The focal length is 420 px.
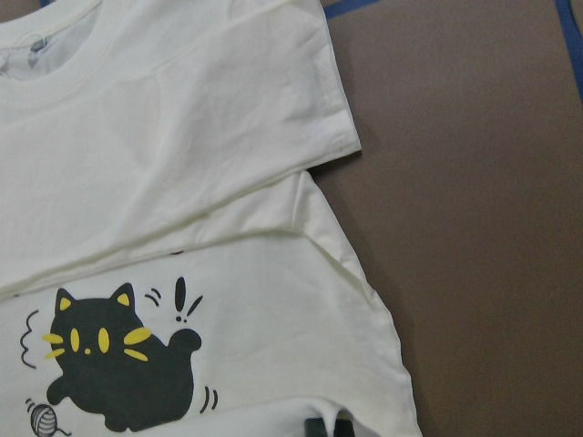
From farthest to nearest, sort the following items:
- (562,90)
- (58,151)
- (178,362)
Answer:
(58,151) > (178,362) > (562,90)

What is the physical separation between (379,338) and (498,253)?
98 millimetres

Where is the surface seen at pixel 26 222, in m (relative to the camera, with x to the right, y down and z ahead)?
(-0.237, 0.005, 0.375)

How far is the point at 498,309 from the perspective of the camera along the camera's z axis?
0.904 feet

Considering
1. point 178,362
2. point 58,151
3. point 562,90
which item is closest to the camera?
point 562,90

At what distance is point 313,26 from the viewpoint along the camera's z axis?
306mm

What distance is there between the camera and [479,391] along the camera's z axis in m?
0.278

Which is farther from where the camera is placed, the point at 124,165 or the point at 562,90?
the point at 124,165

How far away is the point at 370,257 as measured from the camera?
0.982 ft

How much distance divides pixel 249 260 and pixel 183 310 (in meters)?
0.069

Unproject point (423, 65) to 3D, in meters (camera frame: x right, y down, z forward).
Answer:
(0.090, -0.105, 0.292)

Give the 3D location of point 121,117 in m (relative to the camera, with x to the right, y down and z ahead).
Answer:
(-0.142, -0.083, 0.350)

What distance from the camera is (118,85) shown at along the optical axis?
1.151 ft

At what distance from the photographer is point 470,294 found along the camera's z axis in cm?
28.1

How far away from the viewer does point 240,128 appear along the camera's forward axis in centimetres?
32.0

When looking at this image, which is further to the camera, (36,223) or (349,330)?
(36,223)

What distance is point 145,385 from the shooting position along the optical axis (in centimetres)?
33.9

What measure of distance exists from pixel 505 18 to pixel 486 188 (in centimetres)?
11.4

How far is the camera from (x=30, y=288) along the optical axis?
1.219 feet

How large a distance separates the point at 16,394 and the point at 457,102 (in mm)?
438

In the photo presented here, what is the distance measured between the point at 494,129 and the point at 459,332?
13.7 centimetres

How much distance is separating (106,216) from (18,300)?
0.399 feet

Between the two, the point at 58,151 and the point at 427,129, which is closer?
the point at 427,129
